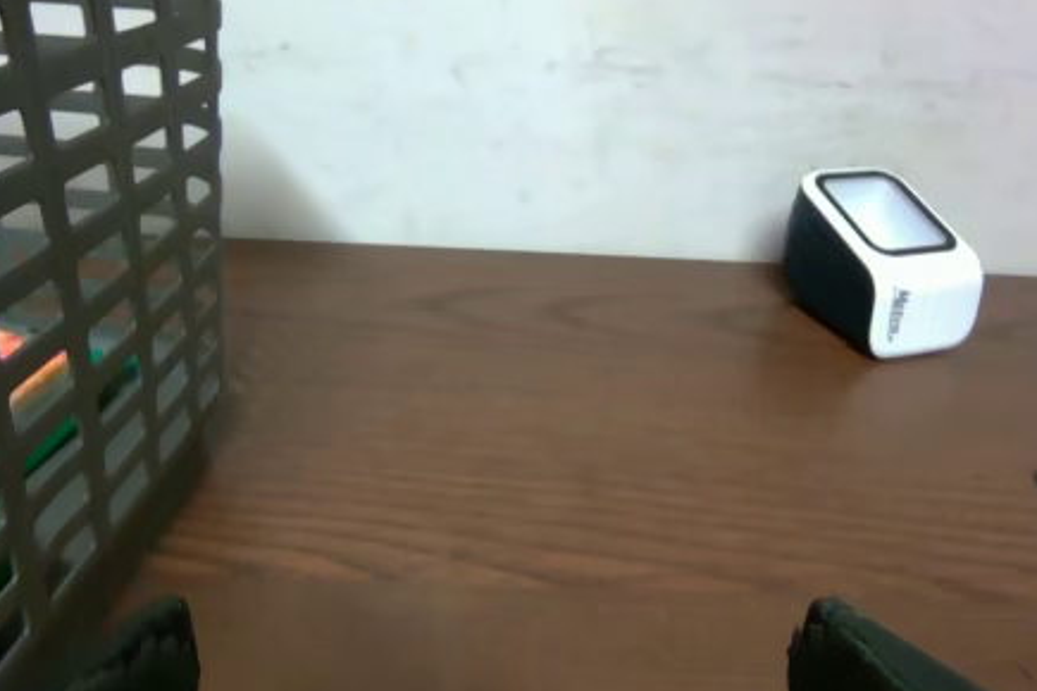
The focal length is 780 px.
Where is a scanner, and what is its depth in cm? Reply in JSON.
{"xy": [888, 294], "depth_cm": 46.4}
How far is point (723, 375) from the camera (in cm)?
46.7
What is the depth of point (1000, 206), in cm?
58.7
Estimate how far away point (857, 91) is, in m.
0.547
